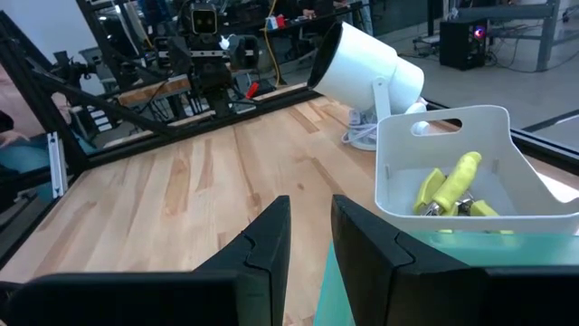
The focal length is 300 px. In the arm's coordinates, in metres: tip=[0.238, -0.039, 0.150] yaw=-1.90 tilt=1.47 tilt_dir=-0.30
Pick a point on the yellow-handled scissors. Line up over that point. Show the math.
Yellow-handled scissors: pixel (450, 184)
Where the gripper would land: below the picture
Gap right in the picture ≈ 0.122 m
Gap up in the picture ≈ 0.159 m
Picture right, in the arm's axes = (cos(yaw), sin(yaw)) = (cos(-1.90), sin(-1.90)) = (-0.323, -0.946)
Picture up, in the arm's axes = (-sin(yaw), cos(yaw)) = (0.946, -0.323)
Move = gap right * picture right + gap up * picture up = 0.122 * (-0.323, -0.946) + 0.159 * (0.946, -0.323) = (0.111, -0.167) m
New position = tip + move = (0.238, -0.039) + (0.111, -0.167) = (0.349, -0.206) m
Distance to move = sqrt(0.111^2 + (-0.167)^2) = 0.201 m
Lined up before the move (within 0.02 m)? 0.201 >= 0.02, so no
